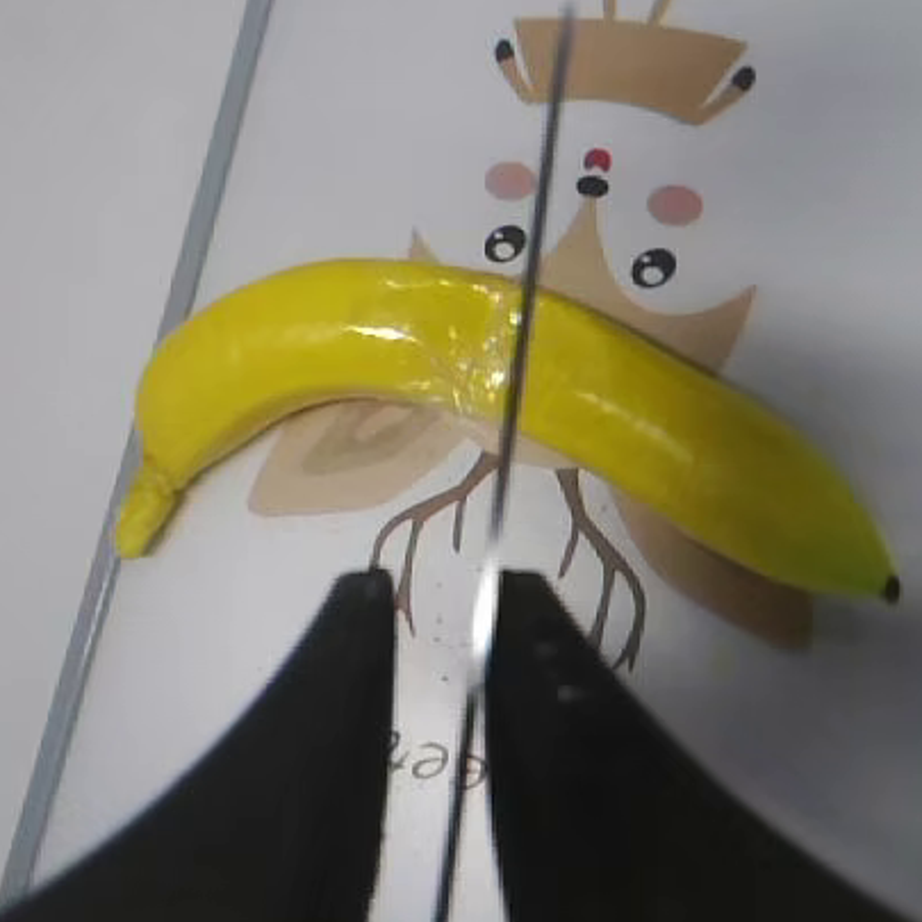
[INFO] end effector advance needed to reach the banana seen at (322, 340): 5.6 in
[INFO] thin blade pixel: (549, 140)
